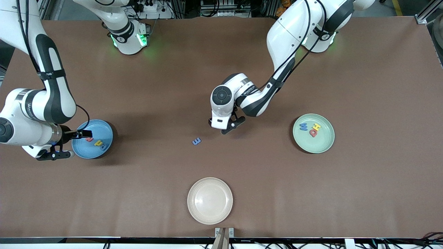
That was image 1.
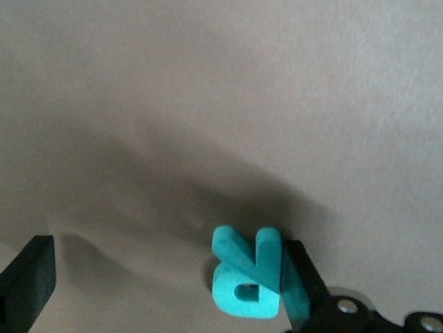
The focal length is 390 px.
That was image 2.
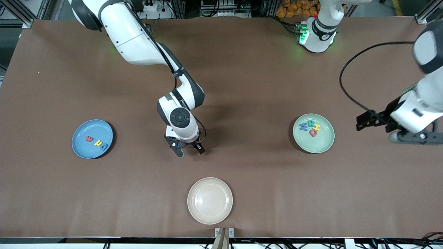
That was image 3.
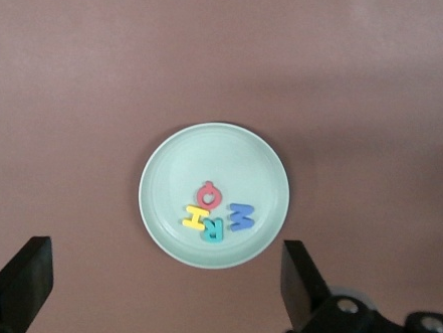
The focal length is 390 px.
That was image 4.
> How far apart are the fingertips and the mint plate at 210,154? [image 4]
About 370 mm straight-line.
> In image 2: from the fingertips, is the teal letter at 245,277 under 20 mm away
No
